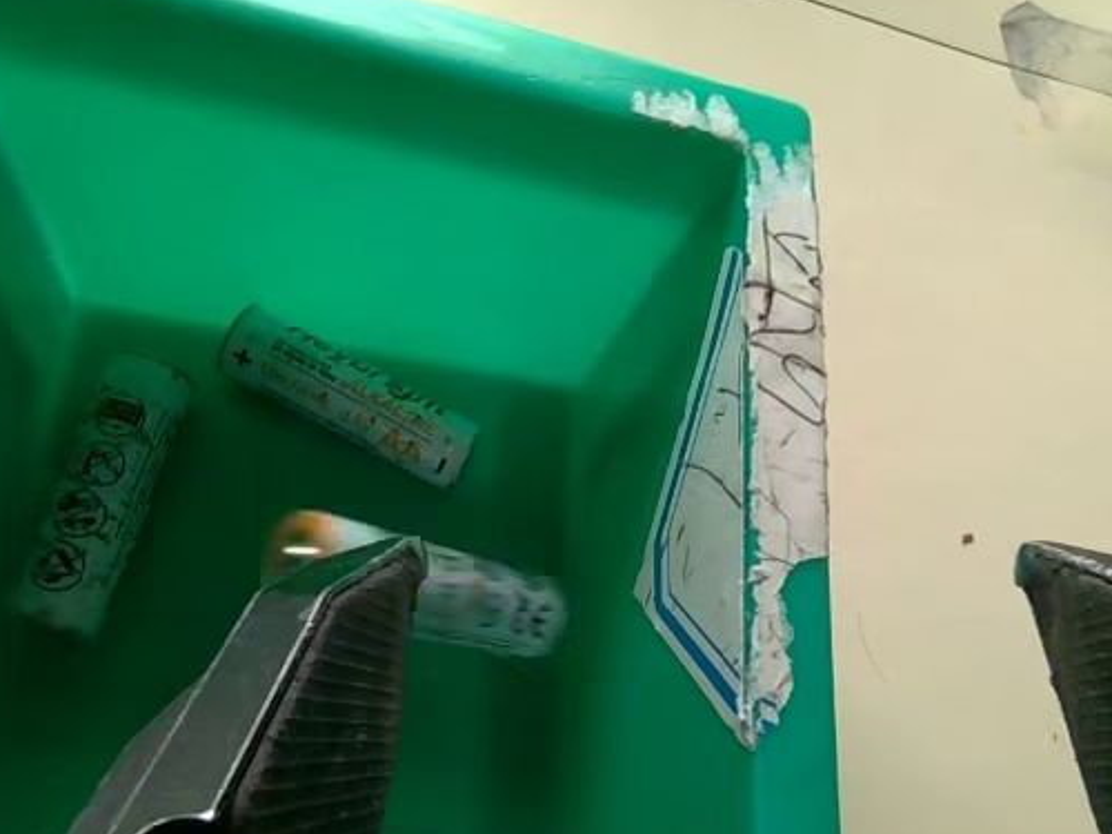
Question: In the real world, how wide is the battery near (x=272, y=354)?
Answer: 1.5 cm

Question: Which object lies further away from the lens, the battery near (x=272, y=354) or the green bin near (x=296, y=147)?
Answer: The battery

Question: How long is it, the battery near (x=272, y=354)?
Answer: 5.3 cm

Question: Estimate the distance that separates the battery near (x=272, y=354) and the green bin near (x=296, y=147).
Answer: 5.0 cm

